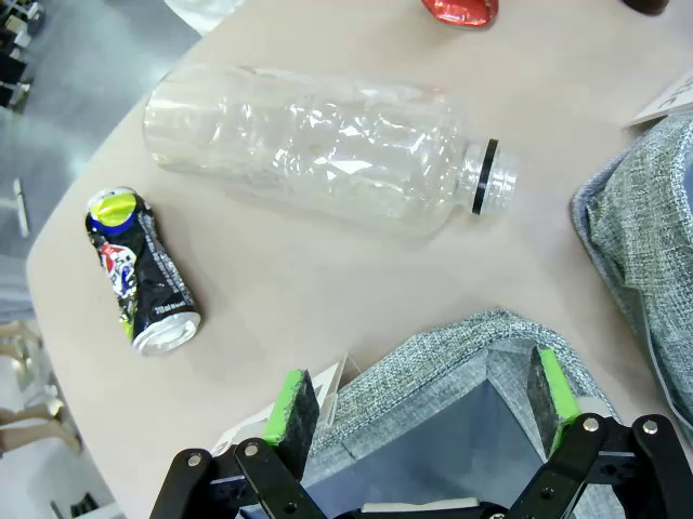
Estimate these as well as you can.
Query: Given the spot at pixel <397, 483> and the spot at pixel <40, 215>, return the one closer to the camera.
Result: spot at pixel <397, 483>
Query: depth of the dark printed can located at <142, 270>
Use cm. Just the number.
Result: 25.4
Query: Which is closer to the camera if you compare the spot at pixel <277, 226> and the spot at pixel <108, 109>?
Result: spot at pixel <277, 226>
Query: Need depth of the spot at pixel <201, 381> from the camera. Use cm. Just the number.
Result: 28.2
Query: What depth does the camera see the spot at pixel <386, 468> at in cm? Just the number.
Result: 23.0
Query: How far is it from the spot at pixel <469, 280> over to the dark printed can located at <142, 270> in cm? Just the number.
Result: 22.2
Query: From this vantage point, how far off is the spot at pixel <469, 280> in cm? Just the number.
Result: 23.3
